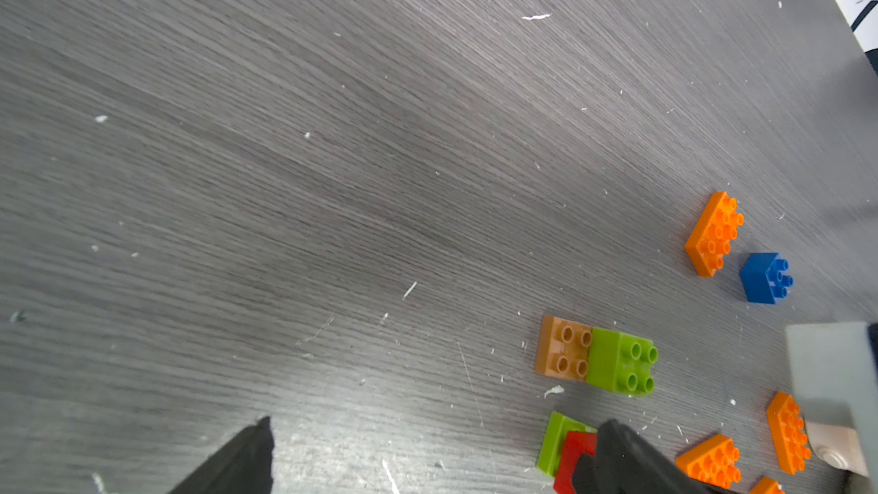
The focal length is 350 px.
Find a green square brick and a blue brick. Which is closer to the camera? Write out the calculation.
Green square brick: at (623, 355), depth ≈ 19.9 cm
Blue brick: at (766, 280), depth ≈ 30.4 cm
Comparison: 19.9 < 30.4
Closer: green square brick
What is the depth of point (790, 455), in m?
0.331
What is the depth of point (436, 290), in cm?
18.0
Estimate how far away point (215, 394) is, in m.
0.135
